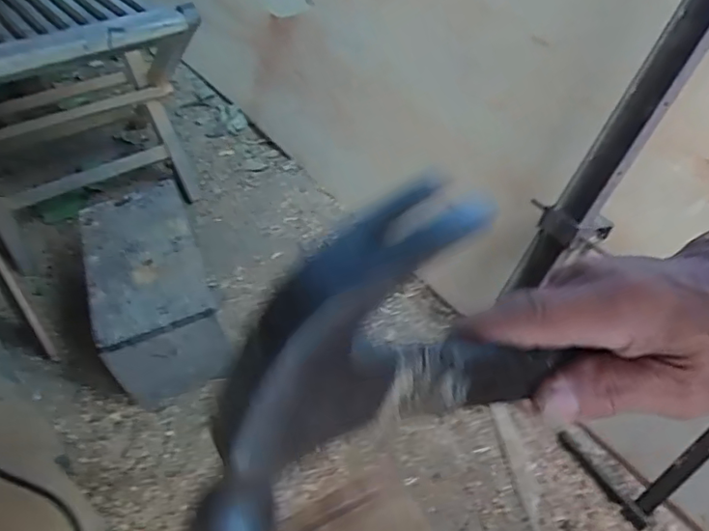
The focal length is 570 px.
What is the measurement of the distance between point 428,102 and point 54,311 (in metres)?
0.813

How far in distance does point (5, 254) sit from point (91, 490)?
66.4 centimetres

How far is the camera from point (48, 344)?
3.314 feet

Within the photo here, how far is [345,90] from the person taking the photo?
1.100 meters

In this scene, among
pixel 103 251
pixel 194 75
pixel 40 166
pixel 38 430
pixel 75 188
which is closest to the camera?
pixel 38 430

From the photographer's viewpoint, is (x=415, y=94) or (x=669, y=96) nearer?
(x=669, y=96)

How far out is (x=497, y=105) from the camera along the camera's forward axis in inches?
42.16

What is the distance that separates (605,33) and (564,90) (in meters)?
0.113

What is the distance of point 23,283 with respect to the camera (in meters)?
1.185

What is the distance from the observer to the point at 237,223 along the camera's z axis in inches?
51.67

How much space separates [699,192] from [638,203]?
0.248ft

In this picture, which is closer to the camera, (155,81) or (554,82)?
(554,82)

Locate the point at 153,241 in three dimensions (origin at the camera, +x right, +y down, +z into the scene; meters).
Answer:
(-0.359, -0.042, 1.019)

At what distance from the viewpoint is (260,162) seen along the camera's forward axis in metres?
1.537

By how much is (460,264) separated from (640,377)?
0.877 meters

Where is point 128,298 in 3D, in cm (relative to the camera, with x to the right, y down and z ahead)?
(-35.7, 5.3, 90.4)

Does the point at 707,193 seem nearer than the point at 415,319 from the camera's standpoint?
Yes

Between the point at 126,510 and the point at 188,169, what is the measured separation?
893mm

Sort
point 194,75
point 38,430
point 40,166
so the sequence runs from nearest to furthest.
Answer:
point 38,430
point 40,166
point 194,75

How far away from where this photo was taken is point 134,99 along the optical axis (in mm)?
1348

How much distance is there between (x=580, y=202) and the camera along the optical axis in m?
0.819

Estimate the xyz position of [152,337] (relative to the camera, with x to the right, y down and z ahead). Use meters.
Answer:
(-0.309, 0.110, 0.872)

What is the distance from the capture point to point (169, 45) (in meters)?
1.086
